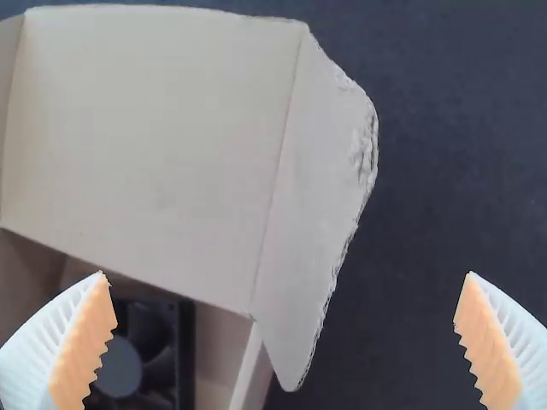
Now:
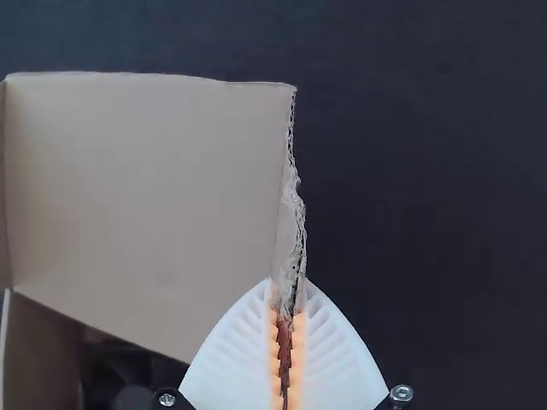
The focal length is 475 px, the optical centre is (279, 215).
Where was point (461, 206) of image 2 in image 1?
[438, 175]
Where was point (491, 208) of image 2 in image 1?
[466, 179]
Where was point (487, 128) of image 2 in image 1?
[464, 107]
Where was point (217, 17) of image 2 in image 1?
out of view
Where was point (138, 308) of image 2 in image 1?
[132, 235]
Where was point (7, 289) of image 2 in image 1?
out of view
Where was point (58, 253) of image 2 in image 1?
[54, 182]
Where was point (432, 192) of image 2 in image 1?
[411, 161]
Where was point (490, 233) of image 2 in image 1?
[465, 202]
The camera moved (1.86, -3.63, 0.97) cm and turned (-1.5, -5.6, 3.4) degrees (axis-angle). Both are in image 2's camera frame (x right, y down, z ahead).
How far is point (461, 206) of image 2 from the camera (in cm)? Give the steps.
Match in image 1: (438, 175)
Lens distortion: too large to triangulate
Depth by eye: about 27.8 cm
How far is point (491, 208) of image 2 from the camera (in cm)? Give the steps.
Match in image 1: (466, 179)
Lens distortion: too large to triangulate
Depth by eye: about 27.2 cm
